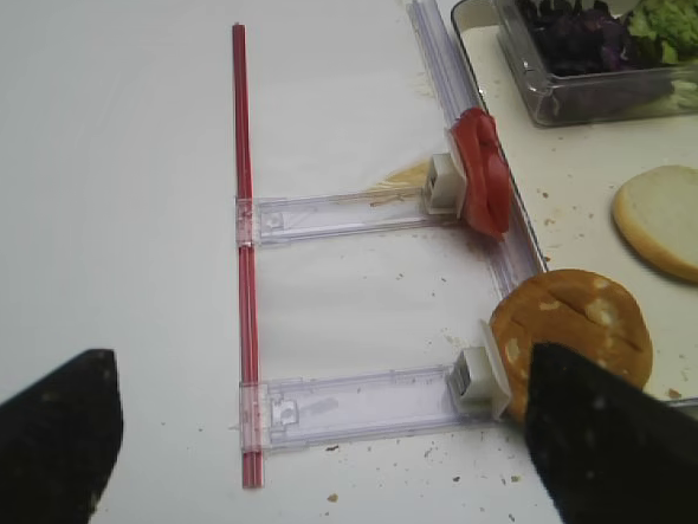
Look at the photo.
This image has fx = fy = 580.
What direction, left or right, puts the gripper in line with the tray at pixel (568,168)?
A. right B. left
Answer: A
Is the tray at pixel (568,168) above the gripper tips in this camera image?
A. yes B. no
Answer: A
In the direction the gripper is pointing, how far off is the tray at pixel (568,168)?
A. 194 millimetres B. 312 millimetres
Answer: B
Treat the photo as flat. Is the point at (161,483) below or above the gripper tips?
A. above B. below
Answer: B
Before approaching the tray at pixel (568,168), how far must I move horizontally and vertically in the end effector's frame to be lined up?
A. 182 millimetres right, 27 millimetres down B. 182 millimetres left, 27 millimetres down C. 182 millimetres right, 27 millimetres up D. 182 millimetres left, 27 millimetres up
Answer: A
